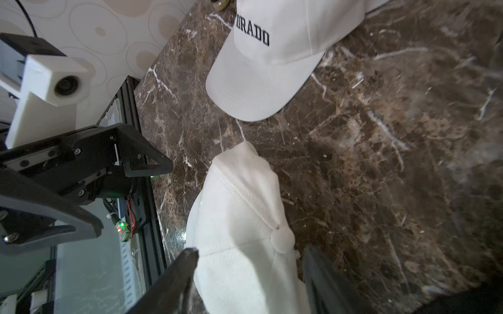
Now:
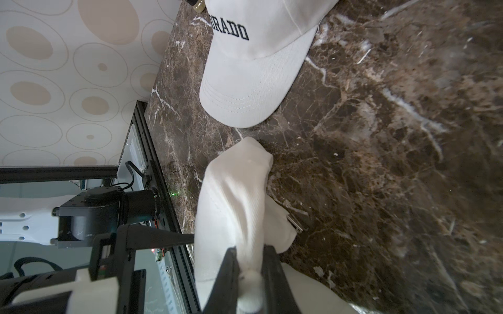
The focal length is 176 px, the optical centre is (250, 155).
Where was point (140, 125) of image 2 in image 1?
[127, 101]
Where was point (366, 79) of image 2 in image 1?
[357, 100]
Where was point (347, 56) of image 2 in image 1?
[345, 80]
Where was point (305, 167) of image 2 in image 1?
[297, 163]
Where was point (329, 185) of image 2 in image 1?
[315, 180]
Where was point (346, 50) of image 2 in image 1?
[345, 75]
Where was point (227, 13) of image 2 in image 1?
[256, 18]
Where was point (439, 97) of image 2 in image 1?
[406, 124]
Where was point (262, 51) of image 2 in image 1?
[276, 58]
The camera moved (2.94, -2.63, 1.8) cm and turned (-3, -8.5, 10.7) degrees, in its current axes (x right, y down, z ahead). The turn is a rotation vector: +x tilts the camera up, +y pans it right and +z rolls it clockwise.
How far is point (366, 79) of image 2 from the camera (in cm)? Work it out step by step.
Same point in image 1: (357, 100)
Lens distortion: small
Without the rotation = (357, 100) rotated by (3, 8.5, -10.7) degrees = (384, 59)
Disparity in y = 59 - 79 = -20 px
Pixels from centre = 59 - 155 = -96 px
Depth = (focal length * move down - pixels from centre * move ahead) / disparity = (176 * (-2.63) - (-96) * 1.8) / (-20) = (-462.88 - (-172.8)) / (-20) = -290.08 / (-20) = 14.5 cm
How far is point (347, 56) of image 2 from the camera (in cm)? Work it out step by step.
Same point in image 1: (345, 80)
Lens distortion: small, but non-square pixels can throw off triangulation
Estimated depth: about 15.8 cm
